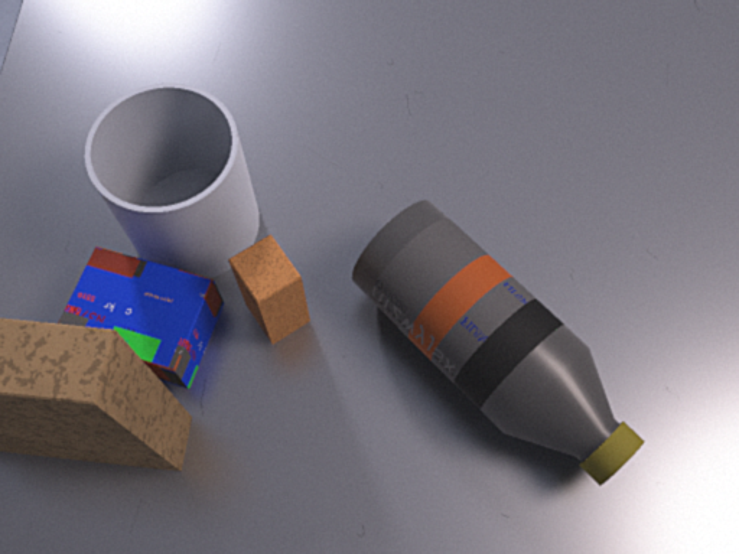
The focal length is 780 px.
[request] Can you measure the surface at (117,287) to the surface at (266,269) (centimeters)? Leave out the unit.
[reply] 8.4
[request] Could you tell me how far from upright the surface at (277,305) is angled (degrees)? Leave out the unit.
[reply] 0
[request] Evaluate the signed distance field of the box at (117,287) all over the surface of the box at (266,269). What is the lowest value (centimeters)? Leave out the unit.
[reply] 1.2
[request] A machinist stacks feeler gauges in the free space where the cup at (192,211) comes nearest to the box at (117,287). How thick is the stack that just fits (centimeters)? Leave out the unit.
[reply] 0.5
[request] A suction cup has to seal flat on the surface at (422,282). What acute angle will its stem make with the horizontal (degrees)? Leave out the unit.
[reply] 63
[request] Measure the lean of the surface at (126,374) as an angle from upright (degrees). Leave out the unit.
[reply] 0
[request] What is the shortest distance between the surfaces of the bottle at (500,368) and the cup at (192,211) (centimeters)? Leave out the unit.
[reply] 6.7
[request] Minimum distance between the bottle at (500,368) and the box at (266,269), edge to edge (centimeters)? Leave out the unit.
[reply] 2.7
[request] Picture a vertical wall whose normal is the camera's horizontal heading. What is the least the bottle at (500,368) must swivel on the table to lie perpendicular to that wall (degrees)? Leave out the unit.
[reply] 42
